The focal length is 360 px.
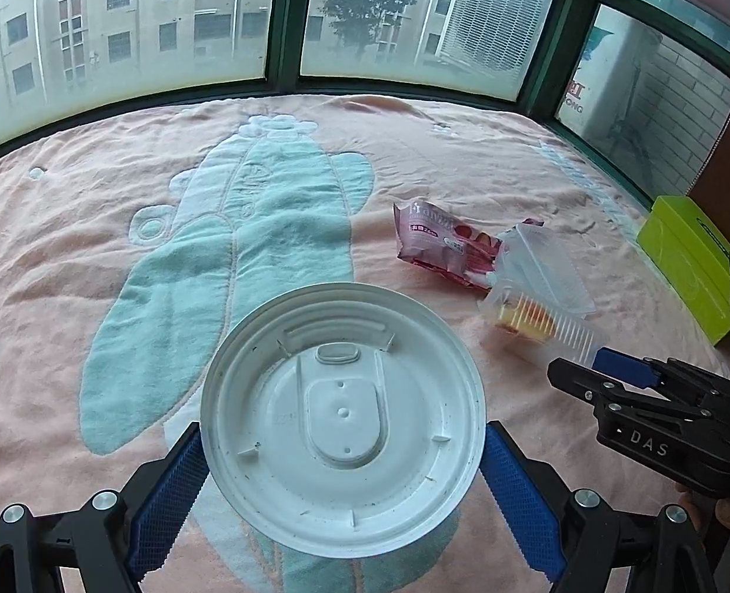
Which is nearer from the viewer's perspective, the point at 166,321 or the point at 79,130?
the point at 166,321

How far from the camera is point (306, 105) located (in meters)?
0.48

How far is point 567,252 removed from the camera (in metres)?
0.35

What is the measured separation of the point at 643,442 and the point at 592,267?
0.917ft

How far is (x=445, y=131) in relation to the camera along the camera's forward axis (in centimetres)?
51.2

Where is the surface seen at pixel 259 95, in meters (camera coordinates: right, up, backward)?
(-0.161, 0.324, -0.496)

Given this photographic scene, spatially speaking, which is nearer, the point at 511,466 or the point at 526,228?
the point at 511,466

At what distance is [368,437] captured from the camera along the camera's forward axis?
111 millimetres

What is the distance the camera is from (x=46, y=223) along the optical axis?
0.786 ft

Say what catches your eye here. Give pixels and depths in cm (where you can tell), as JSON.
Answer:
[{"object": "round white plastic lid", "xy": [344, 422], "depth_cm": 11.4}, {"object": "pink blanket", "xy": [20, 281]}]

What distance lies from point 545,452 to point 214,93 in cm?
61.3

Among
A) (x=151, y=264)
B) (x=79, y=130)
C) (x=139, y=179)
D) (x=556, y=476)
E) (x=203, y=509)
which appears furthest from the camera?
(x=79, y=130)

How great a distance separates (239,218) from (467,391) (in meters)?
0.24

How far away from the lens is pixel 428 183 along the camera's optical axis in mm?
377

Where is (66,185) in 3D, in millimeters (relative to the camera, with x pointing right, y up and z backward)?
(-320, 132, -282)

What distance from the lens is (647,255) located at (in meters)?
0.42

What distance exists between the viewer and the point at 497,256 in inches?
11.51

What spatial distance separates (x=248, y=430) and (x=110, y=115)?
21.87 inches
